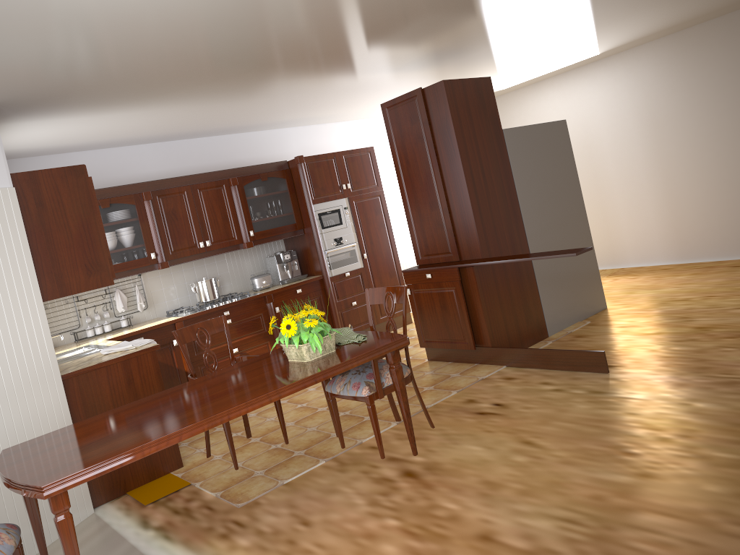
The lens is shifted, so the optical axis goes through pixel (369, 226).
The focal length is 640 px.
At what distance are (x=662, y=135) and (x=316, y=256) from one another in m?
4.01

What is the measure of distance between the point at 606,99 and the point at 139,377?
5.93 m

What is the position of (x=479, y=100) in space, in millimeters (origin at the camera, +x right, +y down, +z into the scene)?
(869, -997, 5072)

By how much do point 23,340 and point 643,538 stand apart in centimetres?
318

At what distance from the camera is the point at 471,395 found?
4.27 metres

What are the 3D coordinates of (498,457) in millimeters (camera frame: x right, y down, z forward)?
(653, 1167, 3232)

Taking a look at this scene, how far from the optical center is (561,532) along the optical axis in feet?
8.01

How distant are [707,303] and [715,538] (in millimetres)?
3412

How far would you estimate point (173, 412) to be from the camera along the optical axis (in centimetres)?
250

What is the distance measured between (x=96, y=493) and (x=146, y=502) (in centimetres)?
36

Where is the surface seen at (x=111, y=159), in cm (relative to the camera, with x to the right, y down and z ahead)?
(-238, -62, 590)

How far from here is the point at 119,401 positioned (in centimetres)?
395

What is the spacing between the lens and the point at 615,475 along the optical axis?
9.14ft

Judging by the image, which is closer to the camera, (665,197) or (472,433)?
(472,433)

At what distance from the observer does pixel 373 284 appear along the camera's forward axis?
22.6 feet

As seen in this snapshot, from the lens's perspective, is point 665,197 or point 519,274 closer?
point 519,274

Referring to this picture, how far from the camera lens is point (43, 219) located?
3.83 m

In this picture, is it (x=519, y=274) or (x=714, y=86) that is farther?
(x=714, y=86)

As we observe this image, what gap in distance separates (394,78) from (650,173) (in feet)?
11.1

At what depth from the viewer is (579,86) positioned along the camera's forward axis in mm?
7661

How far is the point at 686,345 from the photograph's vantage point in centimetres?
430

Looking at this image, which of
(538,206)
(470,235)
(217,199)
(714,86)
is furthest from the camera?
(714,86)

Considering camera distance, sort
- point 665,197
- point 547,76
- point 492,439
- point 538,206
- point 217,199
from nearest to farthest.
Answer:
point 492,439 < point 538,206 < point 217,199 < point 665,197 < point 547,76
